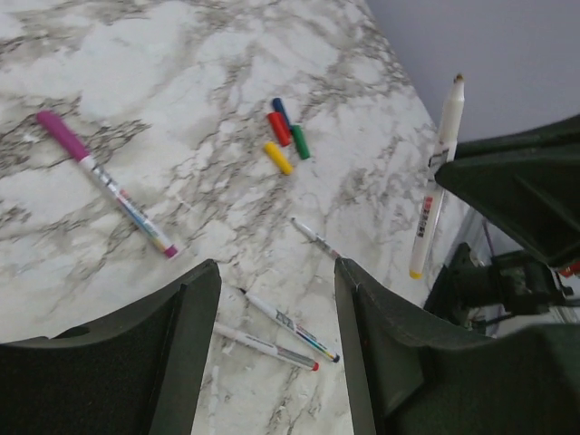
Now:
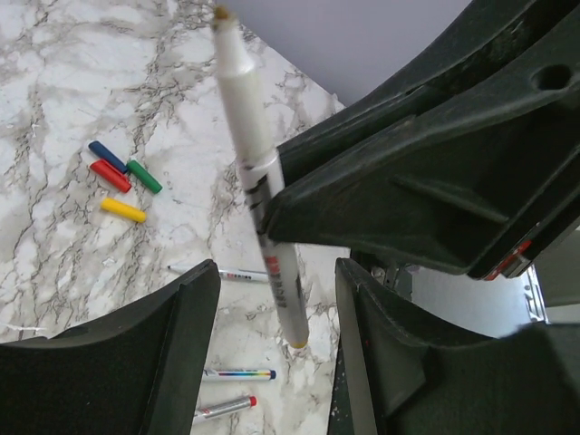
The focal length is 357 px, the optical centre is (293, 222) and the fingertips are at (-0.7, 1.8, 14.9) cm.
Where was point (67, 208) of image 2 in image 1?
[241, 135]
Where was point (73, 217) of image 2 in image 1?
[243, 143]
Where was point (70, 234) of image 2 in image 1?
[236, 154]
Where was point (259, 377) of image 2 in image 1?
[325, 355]
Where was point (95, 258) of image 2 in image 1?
[245, 182]
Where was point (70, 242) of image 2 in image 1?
[234, 160]
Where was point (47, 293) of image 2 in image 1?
[207, 186]
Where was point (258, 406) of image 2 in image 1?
[317, 374]
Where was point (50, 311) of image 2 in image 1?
[204, 200]
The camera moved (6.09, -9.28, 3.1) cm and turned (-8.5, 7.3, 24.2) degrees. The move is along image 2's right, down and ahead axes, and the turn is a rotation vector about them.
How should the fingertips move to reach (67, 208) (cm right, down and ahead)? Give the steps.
In image 1: (241, 135)
Lens distortion: small
Corrected for the turn = (241, 135) rotated by (8.5, -7.3, -24.2) degrees = (146, 116)
Parallax in y = 116 − 208 = -92 px
Pixels from centre = 116 − 222 = -106 px
Depth = (focal length × move down − pixels from centre × move ahead) ÷ parallax = (357 × (-9.28) − (-106) × 3.1) ÷ (-92) = (-3312.96 − (-328.6)) ÷ (-92) = -2984.36 ÷ (-92) = 32.4 cm
Right of the camera ≈ -20.8 cm
Down from the camera ≈ -1.2 cm
Offset = (right, down, depth) − fingertips = (-20.8, -1.2, 32.4) − (-0.7, 1.8, 14.9) = (-20.1, -3.0, 17.5) cm
Would the fingertips close on that exact spot? no
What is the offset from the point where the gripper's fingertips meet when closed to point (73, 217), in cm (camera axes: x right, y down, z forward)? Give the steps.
In image 1: (243, 143)
Lens distortion: small
Corrected for the turn = (243, 143) rotated by (8.5, -7.3, -24.2) degrees = (152, 123)
Parallax in y = 123 − 217 = -94 px
Pixels from centre = 123 − 222 = -99 px
Depth = (focal length × move down − pixels from centre × move ahead) ÷ parallax = (357 × (-9.28) − (-99) × 3.1) ÷ (-94) = (-3312.96 − (-306.9)) ÷ (-94) = -3006.06 ÷ (-94) = 32.0 cm
Right of the camera ≈ -20.0 cm
Down from the camera ≈ -0.5 cm
Offset = (right, down, depth) − fingertips = (-20.0, -0.5, 32.0) − (-0.7, 1.8, 14.9) = (-19.3, -2.3, 17.1) cm
Would the fingertips close on that exact spot? no
